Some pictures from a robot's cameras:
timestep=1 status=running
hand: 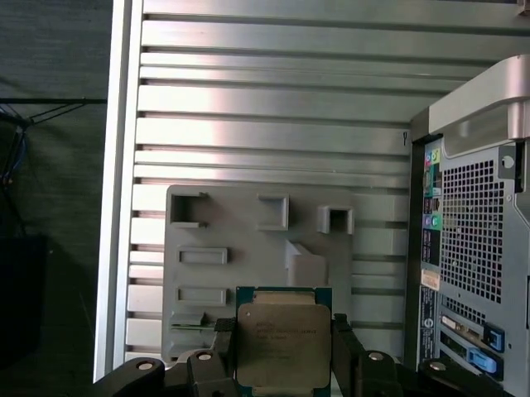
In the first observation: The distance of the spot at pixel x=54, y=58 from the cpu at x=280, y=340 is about 154.1 cm.
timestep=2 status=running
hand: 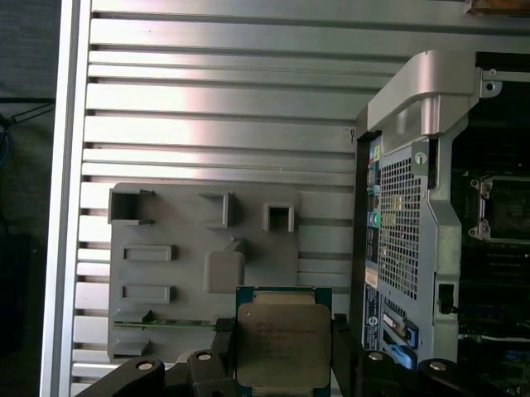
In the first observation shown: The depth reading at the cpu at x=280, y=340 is 15.0 cm.
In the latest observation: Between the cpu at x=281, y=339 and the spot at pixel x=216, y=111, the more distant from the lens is the spot at pixel x=216, y=111.
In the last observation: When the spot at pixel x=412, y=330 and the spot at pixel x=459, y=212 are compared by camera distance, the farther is the spot at pixel x=459, y=212.
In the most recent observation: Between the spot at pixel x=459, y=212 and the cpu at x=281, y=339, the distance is 30.3 cm.
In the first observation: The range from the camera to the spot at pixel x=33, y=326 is 119.3 cm.
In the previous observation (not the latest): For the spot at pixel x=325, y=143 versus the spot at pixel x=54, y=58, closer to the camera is the spot at pixel x=325, y=143.
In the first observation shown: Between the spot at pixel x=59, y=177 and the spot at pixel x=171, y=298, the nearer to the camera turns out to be the spot at pixel x=171, y=298.
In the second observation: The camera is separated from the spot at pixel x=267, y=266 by 38.1 cm.
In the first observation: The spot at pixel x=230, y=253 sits 38.1 cm from the camera.
